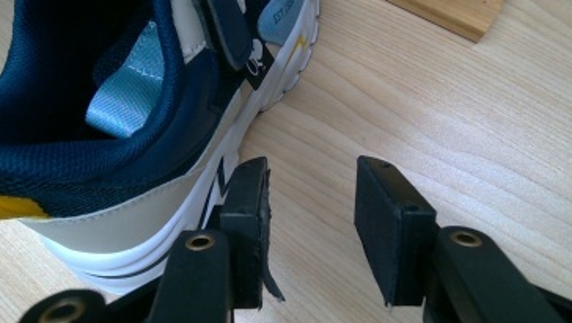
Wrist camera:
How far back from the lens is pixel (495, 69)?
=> 18.6 cm.
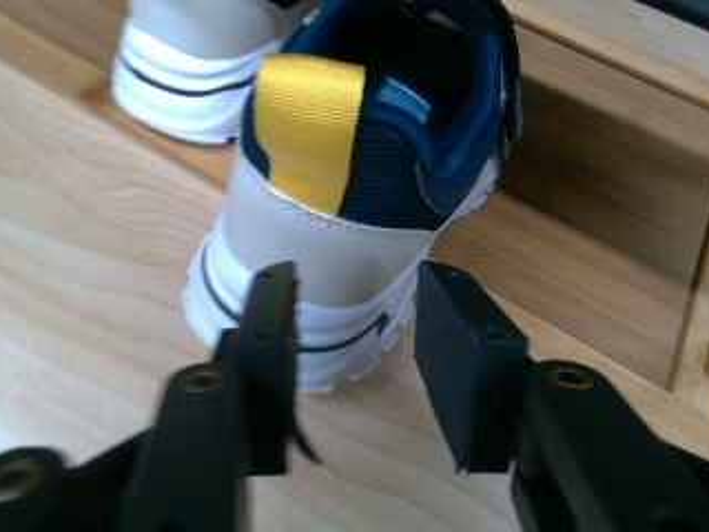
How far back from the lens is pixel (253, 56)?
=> 21.1 cm.
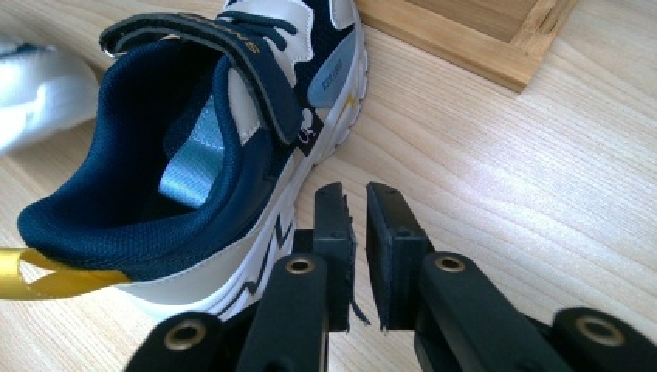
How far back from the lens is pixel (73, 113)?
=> 22.7 cm.
